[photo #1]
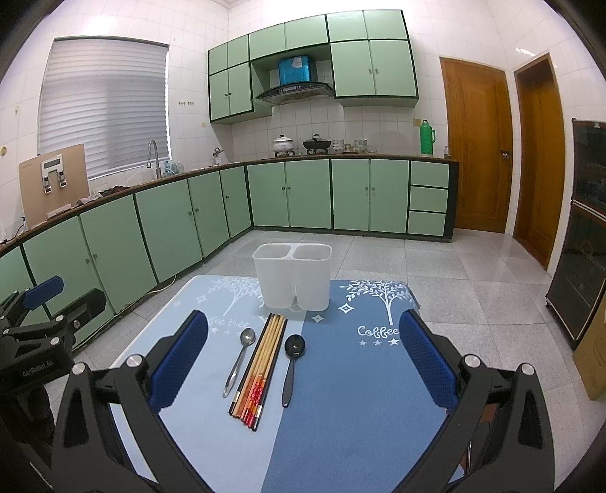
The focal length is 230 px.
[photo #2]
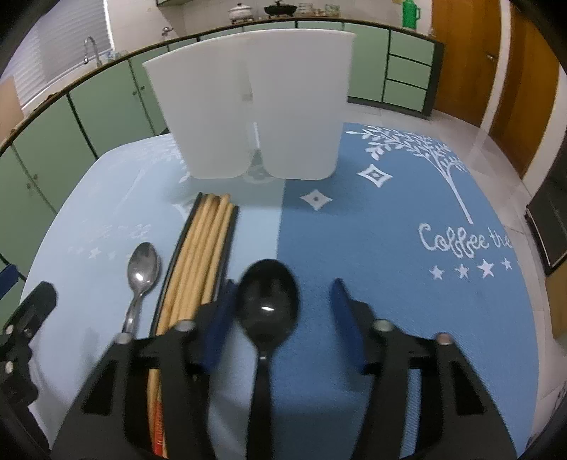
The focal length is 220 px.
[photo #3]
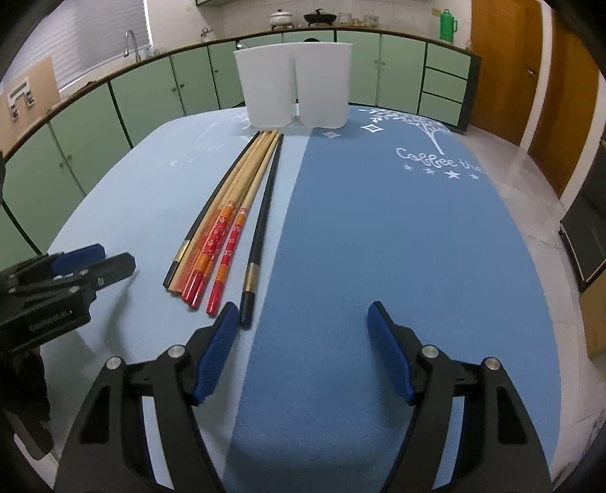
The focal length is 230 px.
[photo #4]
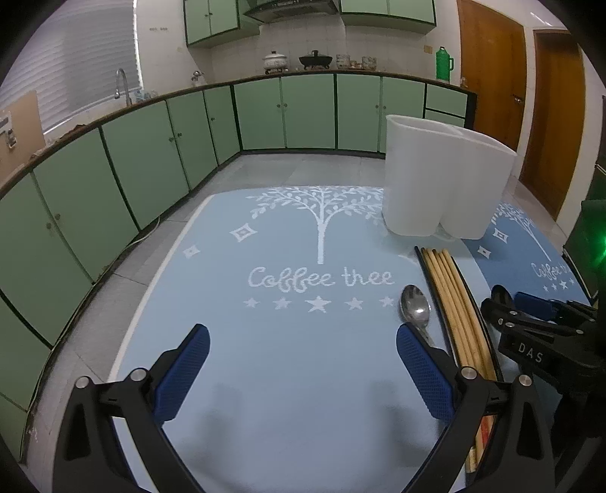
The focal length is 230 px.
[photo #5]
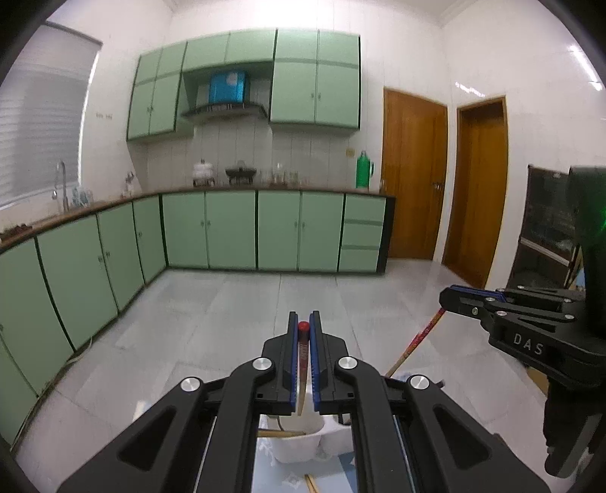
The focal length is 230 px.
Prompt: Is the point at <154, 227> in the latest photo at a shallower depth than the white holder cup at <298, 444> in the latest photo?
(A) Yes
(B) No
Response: B

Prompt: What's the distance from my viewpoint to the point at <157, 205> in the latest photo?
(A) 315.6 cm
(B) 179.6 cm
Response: B

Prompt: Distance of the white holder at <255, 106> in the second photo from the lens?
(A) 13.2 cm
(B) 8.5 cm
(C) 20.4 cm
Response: A

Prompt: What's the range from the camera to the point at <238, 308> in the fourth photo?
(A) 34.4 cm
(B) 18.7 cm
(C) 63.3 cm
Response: B

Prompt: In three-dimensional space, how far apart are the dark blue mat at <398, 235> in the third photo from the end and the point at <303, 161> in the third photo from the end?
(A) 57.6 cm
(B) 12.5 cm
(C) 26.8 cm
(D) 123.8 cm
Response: B

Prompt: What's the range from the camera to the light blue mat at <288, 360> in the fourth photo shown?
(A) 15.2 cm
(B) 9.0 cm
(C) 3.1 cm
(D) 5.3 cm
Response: A

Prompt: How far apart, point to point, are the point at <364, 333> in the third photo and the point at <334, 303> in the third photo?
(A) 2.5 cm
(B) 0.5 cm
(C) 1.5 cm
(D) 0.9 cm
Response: A

